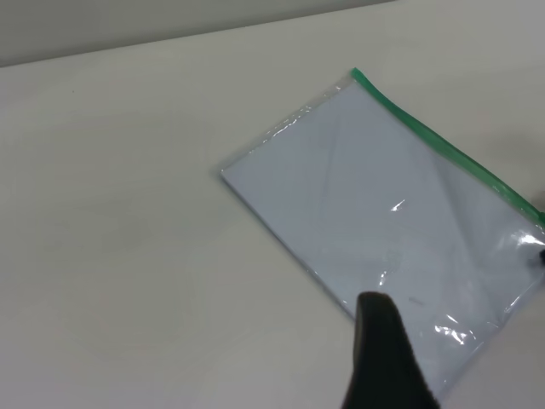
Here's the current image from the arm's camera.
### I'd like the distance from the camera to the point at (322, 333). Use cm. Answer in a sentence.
It's roughly 49.0 cm from the lens.

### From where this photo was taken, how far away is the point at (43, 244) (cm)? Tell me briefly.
About 49.0 cm.

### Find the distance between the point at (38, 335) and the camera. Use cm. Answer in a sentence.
It's 45.3 cm away.

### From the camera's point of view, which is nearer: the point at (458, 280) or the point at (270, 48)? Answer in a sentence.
The point at (458, 280) sits closer.

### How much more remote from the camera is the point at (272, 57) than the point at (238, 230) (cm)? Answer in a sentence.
I'd say 11.2 cm.

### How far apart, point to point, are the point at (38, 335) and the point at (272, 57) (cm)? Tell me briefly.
Just about 40.2 cm.

